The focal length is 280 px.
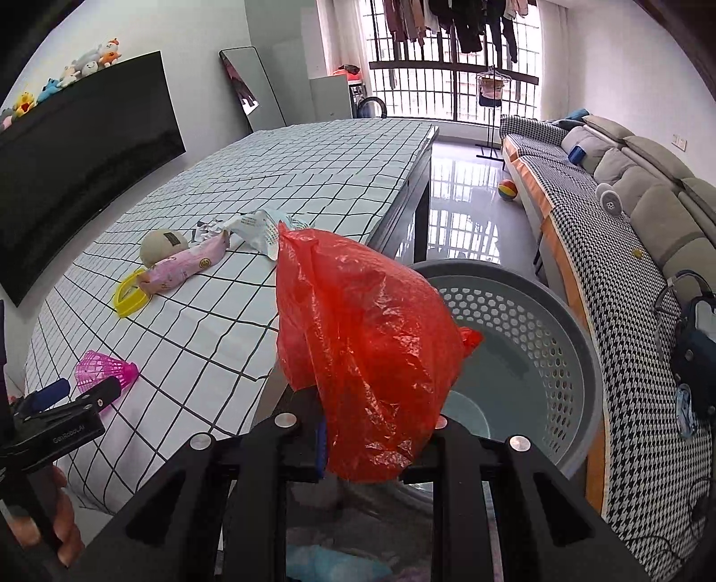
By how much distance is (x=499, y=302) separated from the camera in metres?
0.308

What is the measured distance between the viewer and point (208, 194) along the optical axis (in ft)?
1.661

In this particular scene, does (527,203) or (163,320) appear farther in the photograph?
(527,203)

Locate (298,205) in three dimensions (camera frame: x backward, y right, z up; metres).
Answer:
(-0.383, -0.090, 0.148)

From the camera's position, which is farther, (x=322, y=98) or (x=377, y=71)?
(x=377, y=71)

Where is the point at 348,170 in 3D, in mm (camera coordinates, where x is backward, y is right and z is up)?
(-468, -20, 250)

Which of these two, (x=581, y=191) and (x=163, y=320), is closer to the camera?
(x=163, y=320)

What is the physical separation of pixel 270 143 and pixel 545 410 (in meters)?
1.003

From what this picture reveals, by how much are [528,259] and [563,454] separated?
1.518 metres

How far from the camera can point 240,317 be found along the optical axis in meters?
0.240

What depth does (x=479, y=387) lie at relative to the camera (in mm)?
394

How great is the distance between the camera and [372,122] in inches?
32.56

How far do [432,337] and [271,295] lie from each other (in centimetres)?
20.5

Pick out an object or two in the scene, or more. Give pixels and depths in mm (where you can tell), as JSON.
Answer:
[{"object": "ball", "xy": [508, 188], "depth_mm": 1803}, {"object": "grey perforated basket", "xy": [537, 323], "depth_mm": 274}, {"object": "sofa", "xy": [627, 197]}, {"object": "red plastic bag", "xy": [365, 354], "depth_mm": 76}, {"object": "shuttlecock", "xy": [103, 370]}]

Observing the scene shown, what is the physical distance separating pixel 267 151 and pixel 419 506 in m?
0.845

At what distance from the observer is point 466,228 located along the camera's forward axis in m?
1.633

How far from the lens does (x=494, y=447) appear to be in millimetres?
68

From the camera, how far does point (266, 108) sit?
72.43 inches
